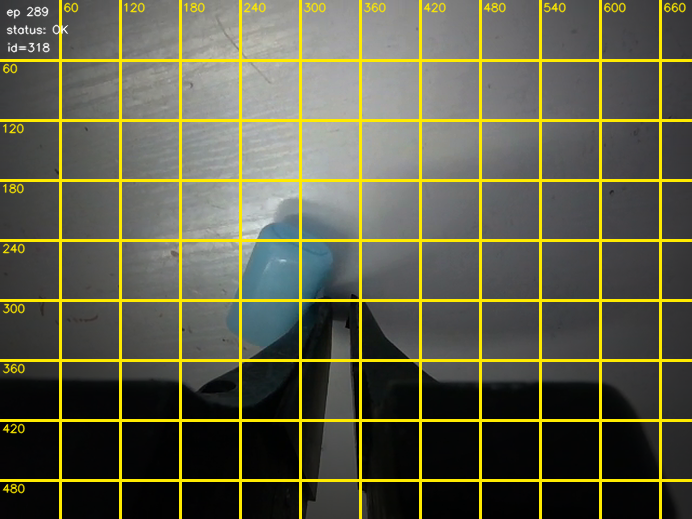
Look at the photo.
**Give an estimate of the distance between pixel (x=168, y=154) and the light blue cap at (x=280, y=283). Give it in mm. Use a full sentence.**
As the crow flies, pixel (x=168, y=154) to the light blue cap at (x=280, y=283) is 54 millimetres.

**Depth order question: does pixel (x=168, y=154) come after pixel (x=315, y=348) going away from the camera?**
Yep

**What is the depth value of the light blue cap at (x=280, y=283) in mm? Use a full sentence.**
The z-distance from the camera to the light blue cap at (x=280, y=283) is 129 millimetres.

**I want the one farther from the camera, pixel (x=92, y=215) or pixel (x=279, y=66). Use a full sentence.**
Of the two, pixel (x=92, y=215) and pixel (x=279, y=66), the farther is pixel (x=92, y=215).

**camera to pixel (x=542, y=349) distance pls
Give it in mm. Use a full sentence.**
The camera depth at pixel (x=542, y=349) is 151 millimetres.

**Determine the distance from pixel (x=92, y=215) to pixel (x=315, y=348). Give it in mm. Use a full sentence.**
From pixel (x=92, y=215) to pixel (x=315, y=348) it is 94 millimetres.

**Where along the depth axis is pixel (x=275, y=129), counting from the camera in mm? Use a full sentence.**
The photo places pixel (x=275, y=129) at a depth of 127 millimetres.

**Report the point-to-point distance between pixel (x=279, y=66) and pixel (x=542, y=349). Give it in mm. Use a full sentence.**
The distance of pixel (x=279, y=66) from pixel (x=542, y=349) is about 128 millimetres.

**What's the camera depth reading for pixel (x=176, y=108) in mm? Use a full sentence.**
From the lens, pixel (x=176, y=108) is about 126 millimetres away.

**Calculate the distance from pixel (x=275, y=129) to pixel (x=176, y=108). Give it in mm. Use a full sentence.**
The Euclidean distance from pixel (x=275, y=129) to pixel (x=176, y=108) measures 30 millimetres.

